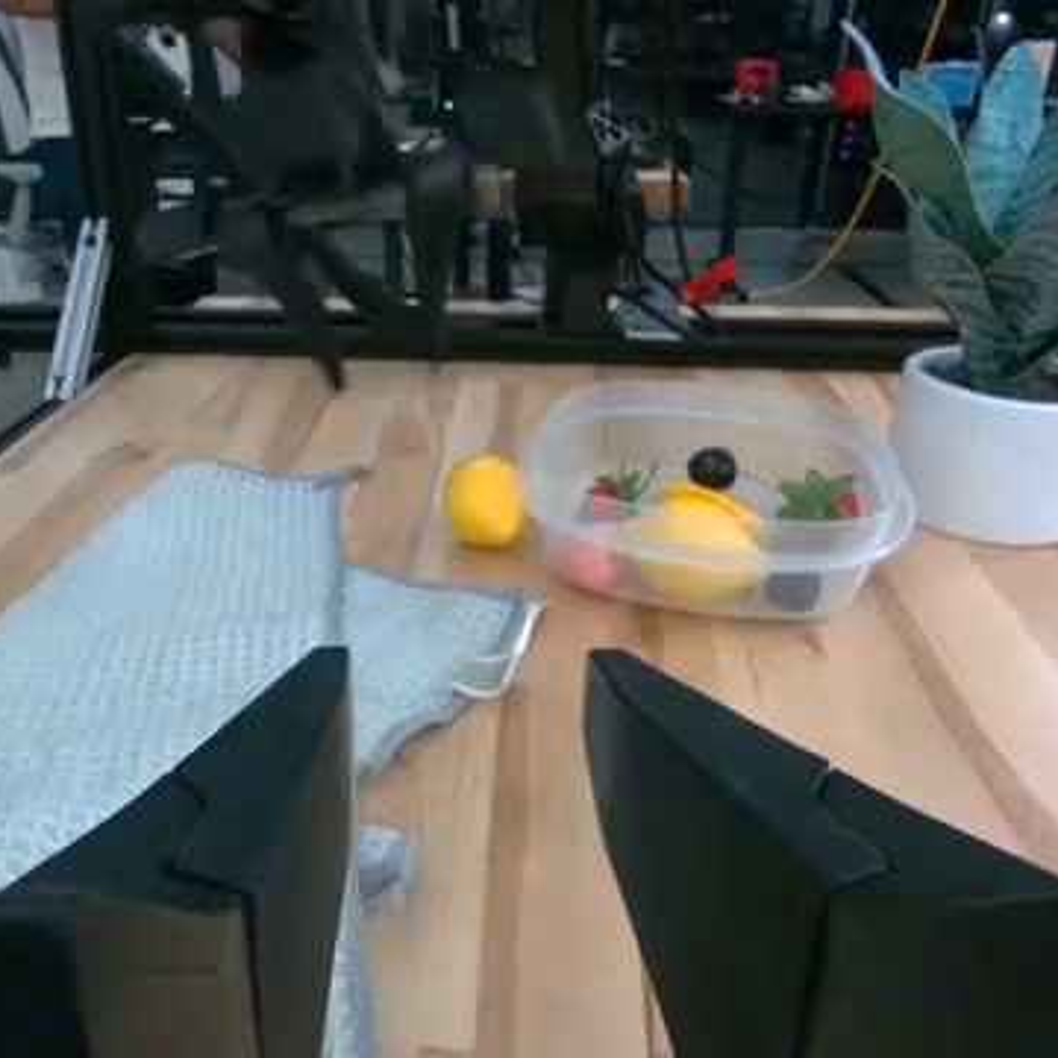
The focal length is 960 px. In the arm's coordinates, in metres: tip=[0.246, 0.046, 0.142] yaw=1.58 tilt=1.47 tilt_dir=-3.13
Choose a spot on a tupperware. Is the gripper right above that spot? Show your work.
Tupperware: at (715, 504)
Spot straight below the gripper: below the image
Offset right in the image ≈ 0.122 m
Offset up in the image ≈ 0.290 m
Image right, in the arm's axes = (cos(yaw), sin(yaw)) = (cos(1.58), sin(1.58)) = (-0.009, 1.000)
Image up, in the arm's axes = (-sin(yaw), cos(yaw)) = (-1.000, -0.009)
Move = offset right × image right + offset up × image up = 0.122 × (-0.009, 1.000) + 0.290 × (-1.000, -0.009) = (-0.291, 0.119) m
New position = tip + move = (0.246, 0.046) + (-0.291, 0.119) = (-0.045, 0.165) m
Length of the move = √((-0.291)² + 0.119²) = 0.314 m
Lined up (within 0.02 m)? 0.314 ≥ 0.02, so no
